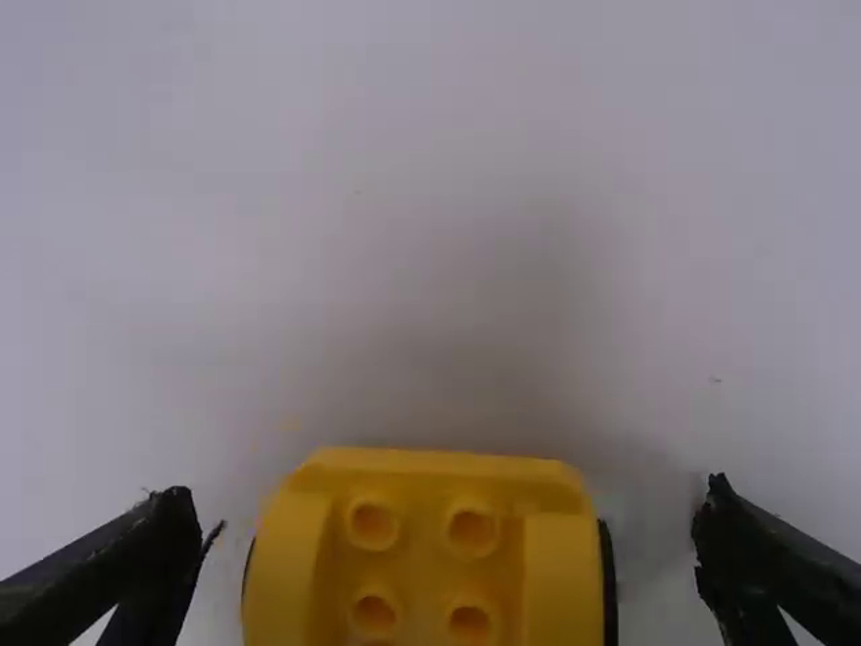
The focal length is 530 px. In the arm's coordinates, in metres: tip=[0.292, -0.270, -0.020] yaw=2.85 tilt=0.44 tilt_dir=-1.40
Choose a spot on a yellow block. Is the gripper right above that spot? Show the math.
Yellow block: pixel (424, 557)
Spot straight below the gripper: (444, 518)
Error right in the image: about -0.002 m
Error up in the image: about -0.004 m
Image right, in the arm's axes = (cos(yaw), sin(yaw)) = (cos(2.85), sin(2.85)) = (-0.958, 0.287)
Image up, in the arm's axes = (-sin(yaw), cos(yaw)) = (-0.287, -0.958)
Move = error right * image right + error up * image up = -0.002 * (-0.958, 0.287) + (-0.004) * (-0.287, -0.958) = (0.003, 0.003) m
New position = tip + move = (0.292, -0.270) + (0.003, 0.003) = (0.295, -0.267) m
Length of the move = sqrt(0.003^2 + 0.003^2) = 0.004 m
Lined up (within 0.02 m)? 0.004 < 0.02, so yes
